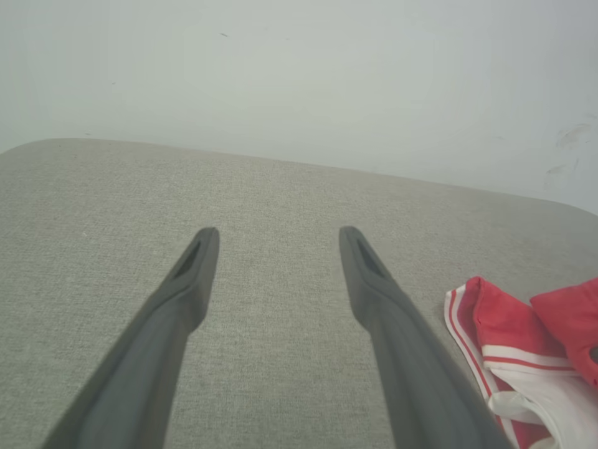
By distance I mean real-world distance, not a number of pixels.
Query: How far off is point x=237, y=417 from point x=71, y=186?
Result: 30.6 centimetres
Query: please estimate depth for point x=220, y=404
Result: 18.9 centimetres
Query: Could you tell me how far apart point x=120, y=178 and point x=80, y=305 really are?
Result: 19.2 centimetres
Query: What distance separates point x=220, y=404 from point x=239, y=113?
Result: 54.7 centimetres
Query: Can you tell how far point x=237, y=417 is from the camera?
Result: 18.6 centimetres
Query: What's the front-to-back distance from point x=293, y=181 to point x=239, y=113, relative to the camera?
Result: 18.0 centimetres
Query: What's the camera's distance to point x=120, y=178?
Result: 35.8 centimetres
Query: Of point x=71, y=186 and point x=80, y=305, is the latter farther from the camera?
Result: no
